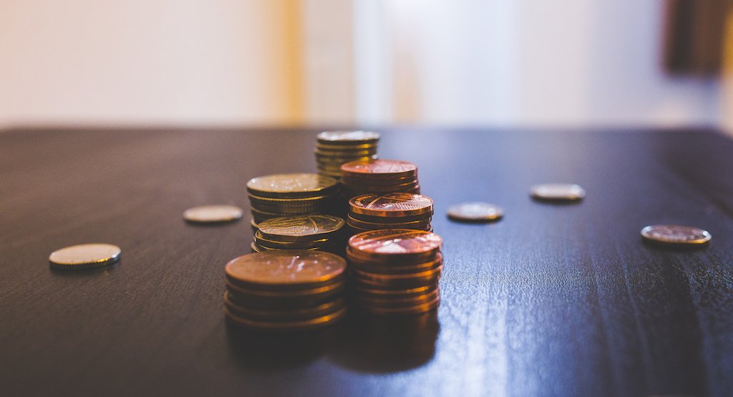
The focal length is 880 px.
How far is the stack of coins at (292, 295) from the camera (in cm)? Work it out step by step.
Edge pixels: (223, 292), (345, 291)
Actual size ≈ 2.3 cm
Apparent size = √((345 - 223)² + (292 - 291)²) = 122 px
Distance from the camera = focal length · actual size / apparent size = 880 · 2.3 / 122 = 16.6 cm
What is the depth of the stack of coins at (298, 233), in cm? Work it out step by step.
Edge pixels: (254, 232), (344, 233)
Actual size ≈ 2.0 cm
Apparent size = √((344 - 254)² + (233 - 232)²) = 90 px
Distance from the camera = focal length · actual size / apparent size = 880 · 2.0 / 90 = 19.6 cm
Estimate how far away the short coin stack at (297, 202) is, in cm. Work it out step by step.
Edge pixels: (249, 205), (338, 186)
Actual size ≈ 2.2 cm
Apparent size = √((338 - 249)² + (205 - 186)²) = 91 px
Distance from the camera = focal length · actual size / apparent size = 880 · 2.2 / 91 = 21.3 cm
